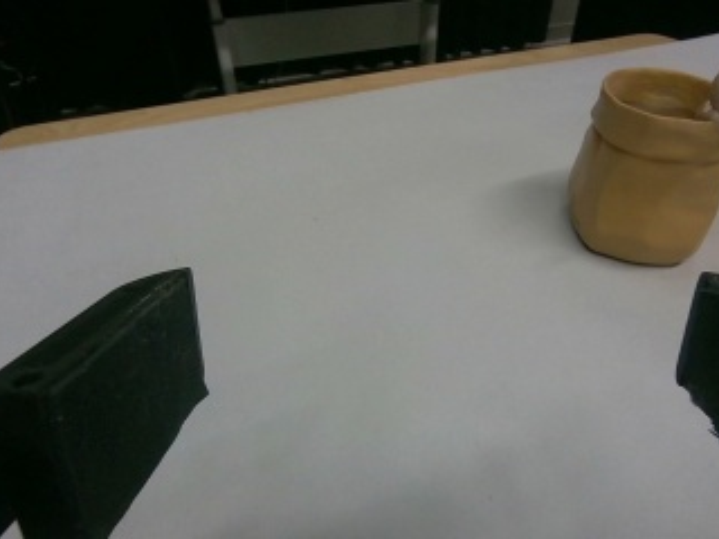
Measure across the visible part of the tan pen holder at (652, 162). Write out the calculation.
Physical span ≈ 11.0 cm
Edge pixels: (620, 260), (684, 75)
Apparent span = sqrt((684 - 620)^2 + (260 - 75)^2) = 196 px
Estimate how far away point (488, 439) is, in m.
0.18
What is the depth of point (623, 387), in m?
0.20
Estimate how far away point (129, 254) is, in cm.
26.6
